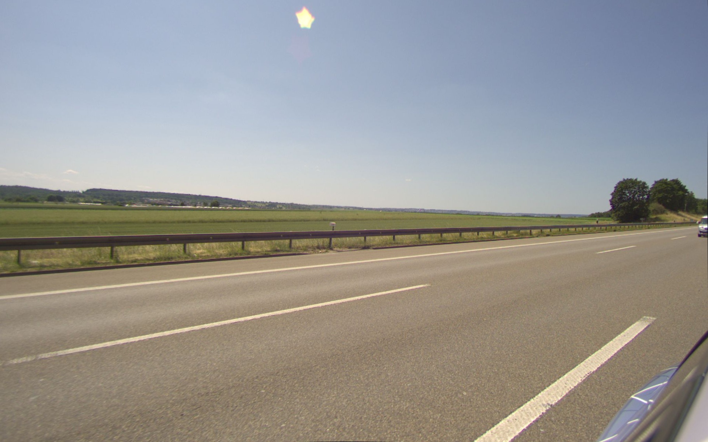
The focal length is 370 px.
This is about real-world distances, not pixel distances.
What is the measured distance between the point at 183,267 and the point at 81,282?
2697 millimetres

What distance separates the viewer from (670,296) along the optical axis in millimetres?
6975

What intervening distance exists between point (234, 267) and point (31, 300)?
468 centimetres

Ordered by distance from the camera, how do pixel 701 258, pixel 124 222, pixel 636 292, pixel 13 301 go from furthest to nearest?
pixel 124 222, pixel 701 258, pixel 636 292, pixel 13 301

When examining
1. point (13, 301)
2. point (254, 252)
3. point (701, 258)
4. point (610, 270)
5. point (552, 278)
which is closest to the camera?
point (13, 301)

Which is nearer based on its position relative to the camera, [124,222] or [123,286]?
[123,286]

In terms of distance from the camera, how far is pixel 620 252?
51.7ft

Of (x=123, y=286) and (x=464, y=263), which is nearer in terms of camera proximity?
(x=123, y=286)

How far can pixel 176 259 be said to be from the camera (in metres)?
11.1

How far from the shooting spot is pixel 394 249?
53.2ft

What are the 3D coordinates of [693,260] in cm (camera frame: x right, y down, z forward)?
(1200, 149, 1277)

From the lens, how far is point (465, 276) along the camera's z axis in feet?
30.1

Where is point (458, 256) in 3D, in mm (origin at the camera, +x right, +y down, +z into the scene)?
(4046, 1442, 13615)

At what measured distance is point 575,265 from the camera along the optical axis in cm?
1140

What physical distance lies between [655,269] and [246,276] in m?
11.6

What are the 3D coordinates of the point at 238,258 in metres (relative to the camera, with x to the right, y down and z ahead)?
(-3.69, 1.33, 12.17)

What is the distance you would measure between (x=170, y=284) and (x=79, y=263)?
382 centimetres

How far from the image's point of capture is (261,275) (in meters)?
9.20

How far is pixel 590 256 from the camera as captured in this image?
1419cm

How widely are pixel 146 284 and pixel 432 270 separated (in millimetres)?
7048

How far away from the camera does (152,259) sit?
35.4 feet

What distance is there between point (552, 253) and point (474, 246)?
12.6 feet

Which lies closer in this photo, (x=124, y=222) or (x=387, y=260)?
(x=387, y=260)
